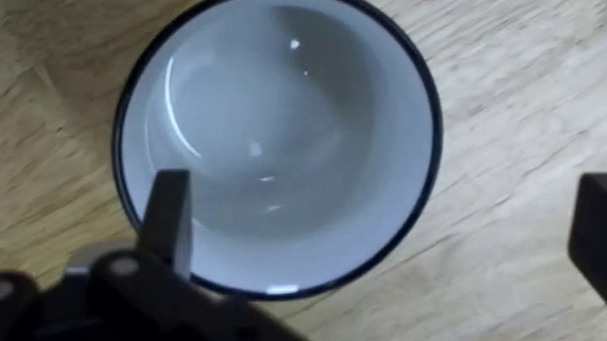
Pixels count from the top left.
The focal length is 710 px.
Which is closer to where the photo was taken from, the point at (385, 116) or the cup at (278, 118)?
The point at (385, 116) sits closer.
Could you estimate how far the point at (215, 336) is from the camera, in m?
Maybe 0.092 m.
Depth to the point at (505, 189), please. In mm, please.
Somewhere near 319 mm.
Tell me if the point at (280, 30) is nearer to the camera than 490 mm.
Yes.
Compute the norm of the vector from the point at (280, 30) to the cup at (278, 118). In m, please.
About 0.035 m, straight-line.
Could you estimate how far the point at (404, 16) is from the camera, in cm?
Estimated at 28.7 cm.
